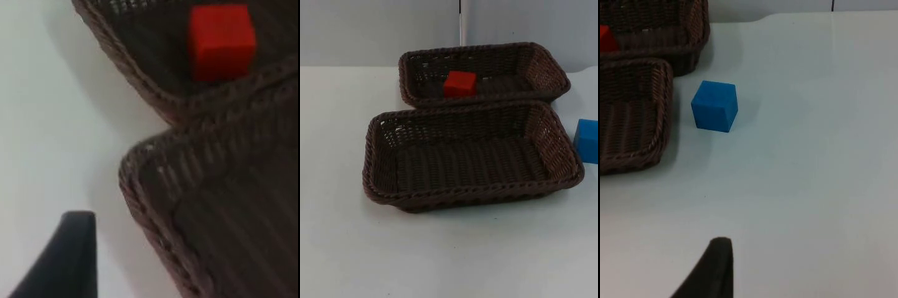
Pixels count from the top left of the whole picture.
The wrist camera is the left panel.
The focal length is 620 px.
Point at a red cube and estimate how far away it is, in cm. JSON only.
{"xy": [221, 40], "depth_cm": 53.9}
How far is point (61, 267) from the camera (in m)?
0.090
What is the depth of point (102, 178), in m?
0.530
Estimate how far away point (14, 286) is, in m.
0.470
